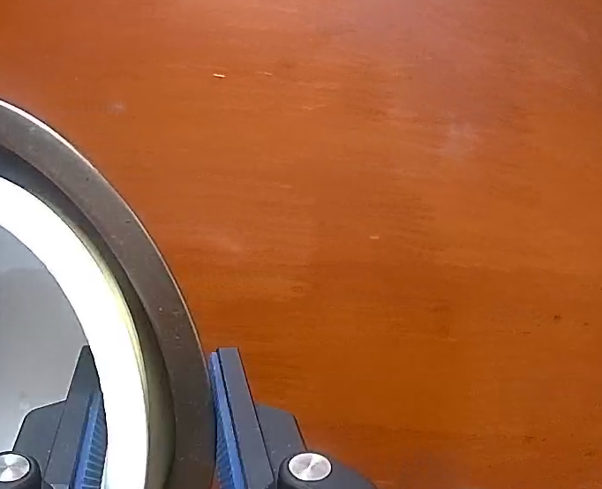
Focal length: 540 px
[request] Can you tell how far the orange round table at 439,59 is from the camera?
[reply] 208 millimeters.
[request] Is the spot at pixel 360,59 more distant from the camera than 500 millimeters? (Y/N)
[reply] N.
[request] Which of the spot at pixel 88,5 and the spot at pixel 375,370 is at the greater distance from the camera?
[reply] The spot at pixel 88,5.
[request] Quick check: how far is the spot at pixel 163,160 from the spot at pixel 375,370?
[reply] 122 millimeters.
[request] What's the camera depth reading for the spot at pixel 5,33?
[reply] 252 millimeters.
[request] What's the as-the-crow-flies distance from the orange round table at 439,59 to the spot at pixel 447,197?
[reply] 56 millimeters.
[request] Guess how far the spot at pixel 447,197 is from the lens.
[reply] 202 millimeters.
